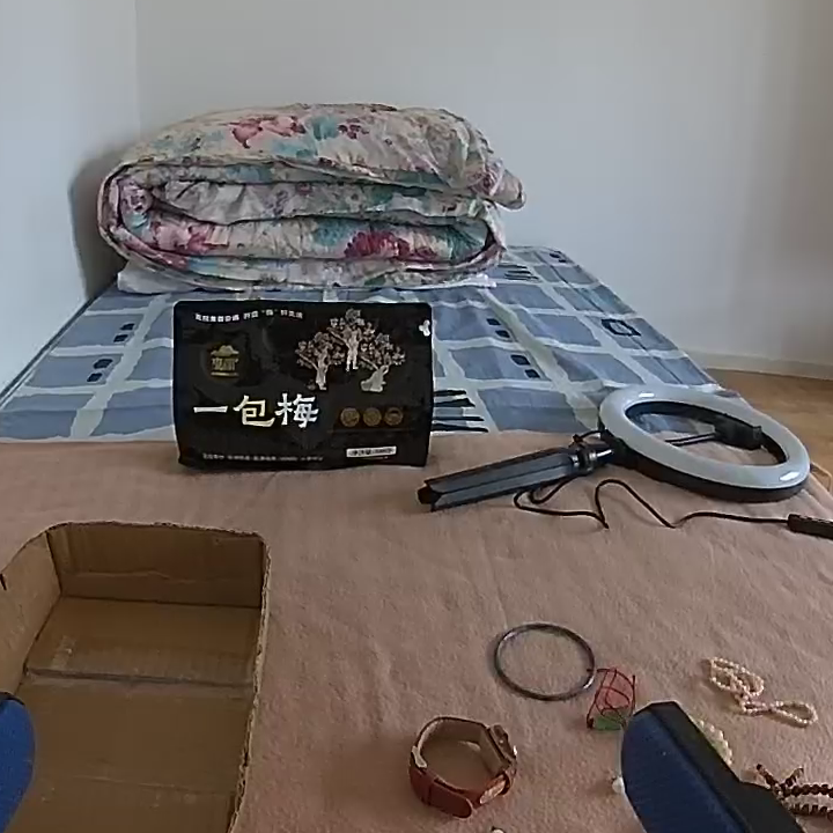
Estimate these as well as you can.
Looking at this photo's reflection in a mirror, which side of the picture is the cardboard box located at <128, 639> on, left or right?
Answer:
right
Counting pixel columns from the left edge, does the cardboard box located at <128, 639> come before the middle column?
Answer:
yes
